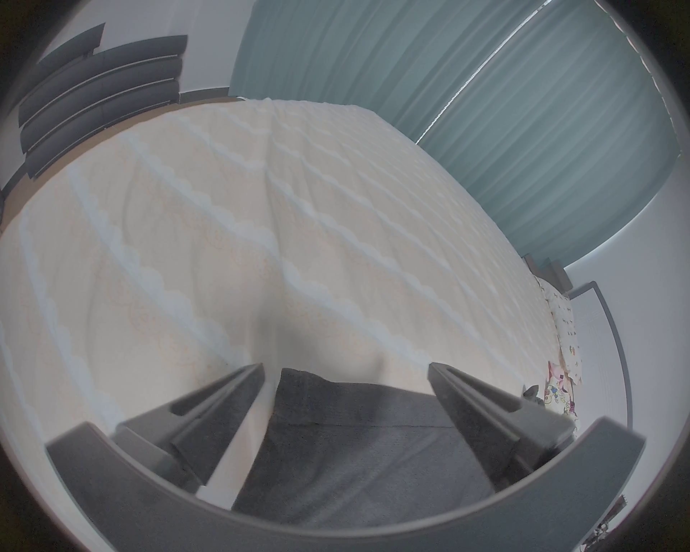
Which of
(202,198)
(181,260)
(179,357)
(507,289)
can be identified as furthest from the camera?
(507,289)

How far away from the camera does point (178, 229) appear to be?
0.11 m

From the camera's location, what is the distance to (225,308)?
0.342 feet

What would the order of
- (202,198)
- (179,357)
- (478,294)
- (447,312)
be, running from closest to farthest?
(179,357) < (202,198) < (447,312) < (478,294)

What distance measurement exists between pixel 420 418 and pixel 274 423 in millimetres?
107

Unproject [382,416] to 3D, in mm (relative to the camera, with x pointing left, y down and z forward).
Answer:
(-25, 92, 103)

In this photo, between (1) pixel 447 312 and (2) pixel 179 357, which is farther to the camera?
(1) pixel 447 312

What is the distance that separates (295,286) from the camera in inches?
5.26

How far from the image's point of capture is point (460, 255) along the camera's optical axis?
311 mm

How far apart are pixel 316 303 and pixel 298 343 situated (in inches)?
1.26

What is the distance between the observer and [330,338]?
12.6 cm

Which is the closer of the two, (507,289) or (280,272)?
(280,272)

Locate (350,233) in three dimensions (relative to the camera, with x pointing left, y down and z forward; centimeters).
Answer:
(-0.7, -4.5, 19.1)

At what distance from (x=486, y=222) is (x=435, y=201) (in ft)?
1.72

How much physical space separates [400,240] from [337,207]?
8.9cm

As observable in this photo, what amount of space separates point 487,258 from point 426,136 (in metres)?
1.03

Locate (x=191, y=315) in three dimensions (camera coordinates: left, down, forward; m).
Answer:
(0.092, 0.024, 0.092)

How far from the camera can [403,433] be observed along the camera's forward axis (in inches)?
4.03

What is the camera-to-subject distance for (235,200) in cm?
14.5

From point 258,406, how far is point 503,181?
158.1 centimetres

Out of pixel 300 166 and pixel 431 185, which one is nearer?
pixel 300 166

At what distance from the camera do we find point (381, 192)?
0.904 ft

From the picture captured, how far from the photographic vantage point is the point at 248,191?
0.16 m
